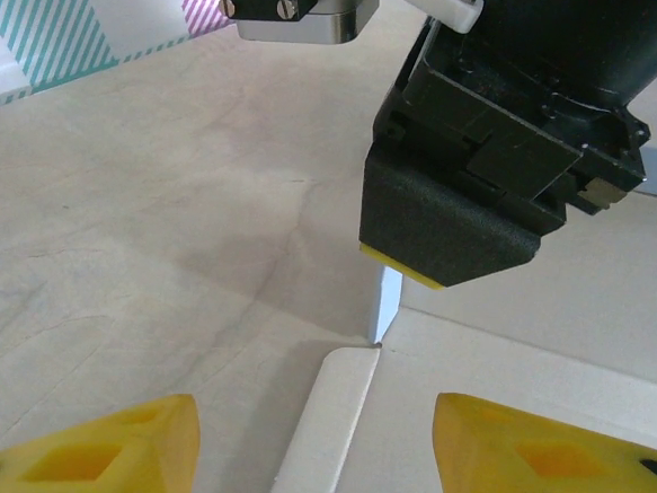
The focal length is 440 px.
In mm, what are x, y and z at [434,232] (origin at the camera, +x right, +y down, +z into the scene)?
(33, -4, 139)

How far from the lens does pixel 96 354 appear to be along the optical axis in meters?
0.25

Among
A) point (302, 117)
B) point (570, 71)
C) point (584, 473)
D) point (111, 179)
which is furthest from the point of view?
point (302, 117)

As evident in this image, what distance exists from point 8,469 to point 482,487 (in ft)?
0.23

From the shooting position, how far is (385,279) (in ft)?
0.76

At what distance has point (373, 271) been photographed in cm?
28.2

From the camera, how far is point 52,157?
1.181 feet

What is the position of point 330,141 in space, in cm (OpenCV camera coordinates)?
(0.2, -8.5, 36.1)

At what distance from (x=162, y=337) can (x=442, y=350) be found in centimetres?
16.1

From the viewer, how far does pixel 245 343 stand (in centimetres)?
25.3

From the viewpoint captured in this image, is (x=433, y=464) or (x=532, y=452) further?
(x=433, y=464)

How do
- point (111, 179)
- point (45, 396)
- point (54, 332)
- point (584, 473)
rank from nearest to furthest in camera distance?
point (584, 473)
point (45, 396)
point (54, 332)
point (111, 179)

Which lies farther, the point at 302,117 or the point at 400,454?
the point at 302,117

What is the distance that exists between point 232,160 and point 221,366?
172 millimetres

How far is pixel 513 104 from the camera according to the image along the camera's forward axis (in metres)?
0.11

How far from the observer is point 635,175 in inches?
4.22

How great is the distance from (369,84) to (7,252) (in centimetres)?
32.4

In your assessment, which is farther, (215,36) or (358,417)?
(215,36)

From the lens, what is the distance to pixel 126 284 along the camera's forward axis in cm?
28.0

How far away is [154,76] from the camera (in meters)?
0.43

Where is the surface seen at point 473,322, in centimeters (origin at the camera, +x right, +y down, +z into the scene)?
(8.3, 4.3, 25.5)

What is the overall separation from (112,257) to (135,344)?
72mm

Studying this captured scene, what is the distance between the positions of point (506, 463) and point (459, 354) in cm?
19.1
